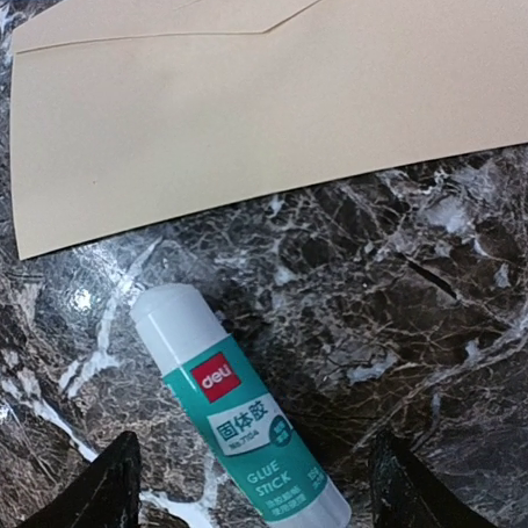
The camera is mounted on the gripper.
As a diptych made by cutting this image in two, which panel omits the envelope, left or right?
=> right
Measured horizontally, which side edge of the photo is a longer distance from the envelope: right or left?
=> right
